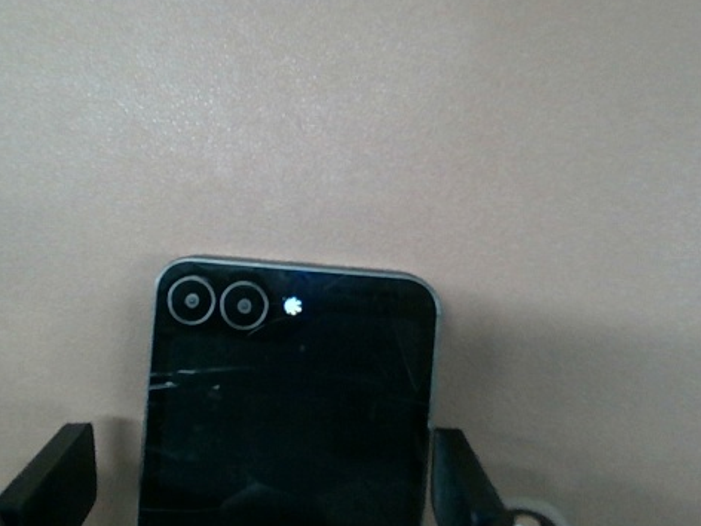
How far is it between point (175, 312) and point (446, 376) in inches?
2.95

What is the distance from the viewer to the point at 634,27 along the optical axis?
15.9 cm

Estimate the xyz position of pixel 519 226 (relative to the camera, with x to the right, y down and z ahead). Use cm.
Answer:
(4.6, -1.0, 16.1)

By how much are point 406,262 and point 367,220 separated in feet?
0.051

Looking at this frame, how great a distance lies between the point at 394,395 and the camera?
145mm

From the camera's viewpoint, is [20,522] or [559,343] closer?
[20,522]

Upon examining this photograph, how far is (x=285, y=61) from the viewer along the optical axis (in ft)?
0.513

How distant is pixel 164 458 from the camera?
5.63 inches

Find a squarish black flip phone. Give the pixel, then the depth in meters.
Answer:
[288, 424], 0.144 meters

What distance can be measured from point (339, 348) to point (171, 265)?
0.153ft

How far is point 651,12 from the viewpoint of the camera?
0.523 feet

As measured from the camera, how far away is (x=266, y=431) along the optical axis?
14.4 centimetres

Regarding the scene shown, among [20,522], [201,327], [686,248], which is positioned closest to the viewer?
[20,522]

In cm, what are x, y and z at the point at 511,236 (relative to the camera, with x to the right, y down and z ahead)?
(4.4, -0.7, 16.1)

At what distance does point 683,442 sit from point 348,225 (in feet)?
0.357

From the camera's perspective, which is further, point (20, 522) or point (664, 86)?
point (664, 86)

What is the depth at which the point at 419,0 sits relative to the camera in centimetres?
15.7

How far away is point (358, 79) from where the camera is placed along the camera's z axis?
157 millimetres
